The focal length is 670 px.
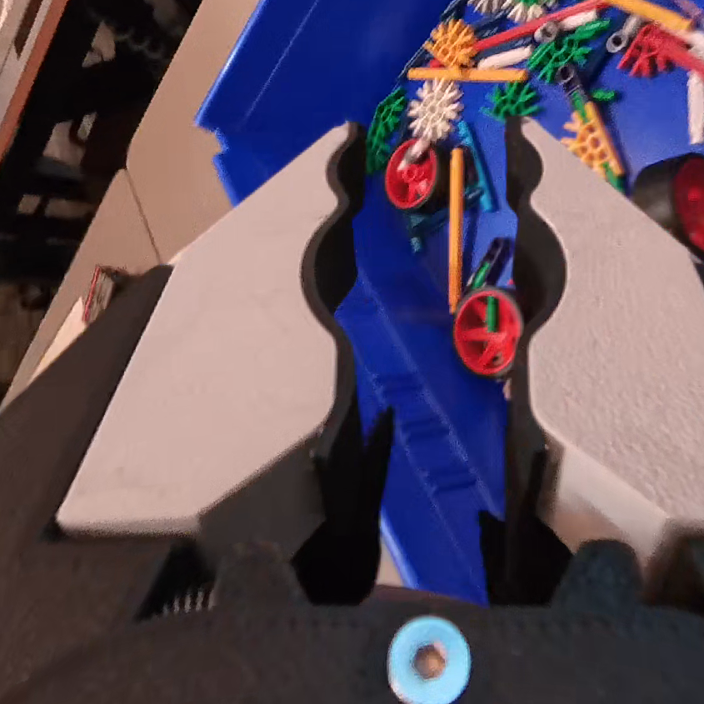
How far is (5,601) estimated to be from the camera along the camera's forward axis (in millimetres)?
67

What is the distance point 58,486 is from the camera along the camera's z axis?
0.243 ft

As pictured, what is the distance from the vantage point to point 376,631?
5.7 centimetres

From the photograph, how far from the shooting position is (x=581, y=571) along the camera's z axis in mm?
62

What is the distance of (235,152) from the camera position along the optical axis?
361 mm

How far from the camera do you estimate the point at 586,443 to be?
0.230 ft

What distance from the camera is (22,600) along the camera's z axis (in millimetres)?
67

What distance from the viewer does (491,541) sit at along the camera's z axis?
271mm

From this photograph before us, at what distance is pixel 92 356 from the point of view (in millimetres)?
86
